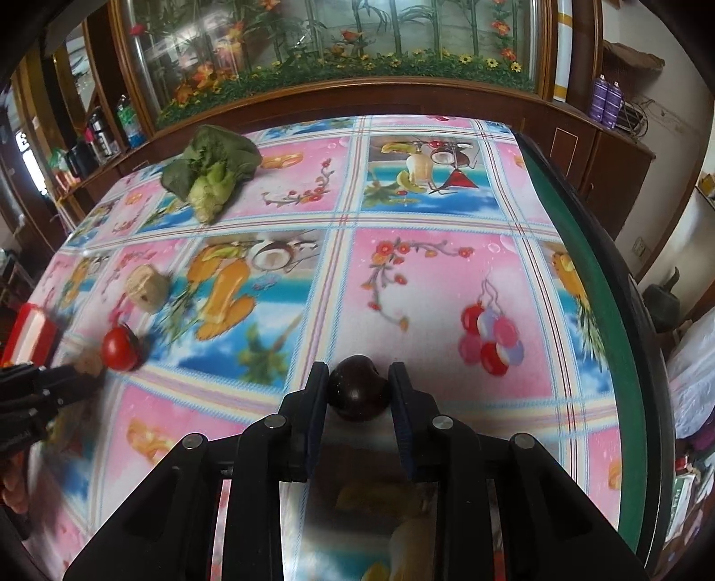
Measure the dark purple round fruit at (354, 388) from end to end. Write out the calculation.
Physical size ≈ 2.8 cm
Edges: (336, 365), (377, 416)
Apparent size = √((377 − 336)² + (416 − 365)²) = 65 px
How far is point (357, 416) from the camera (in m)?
0.108
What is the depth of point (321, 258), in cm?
18.5
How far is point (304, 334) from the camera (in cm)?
15.1
